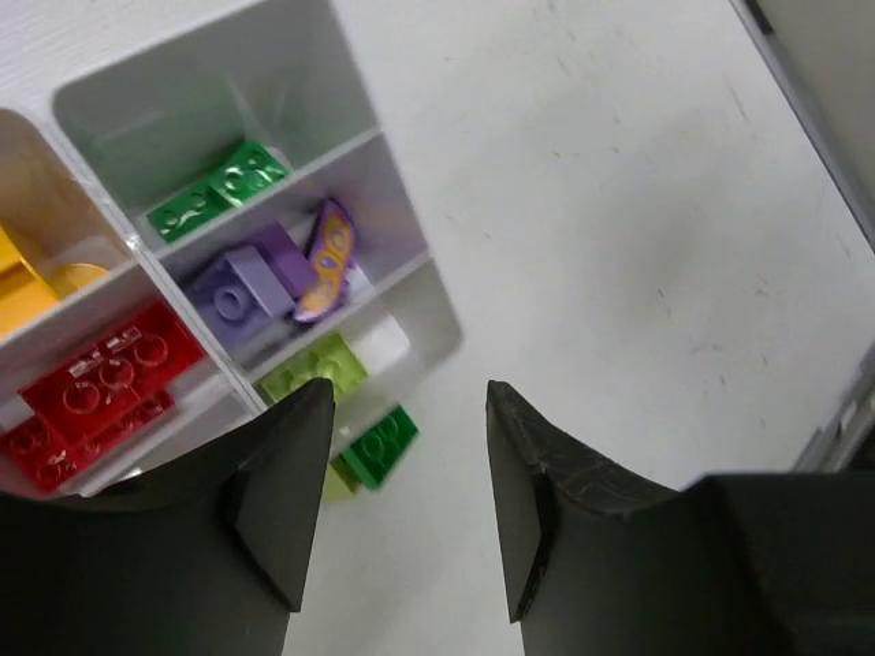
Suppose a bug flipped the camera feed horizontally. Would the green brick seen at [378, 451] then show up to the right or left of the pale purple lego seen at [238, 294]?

left

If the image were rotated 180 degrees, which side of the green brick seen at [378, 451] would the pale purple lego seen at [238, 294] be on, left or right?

right

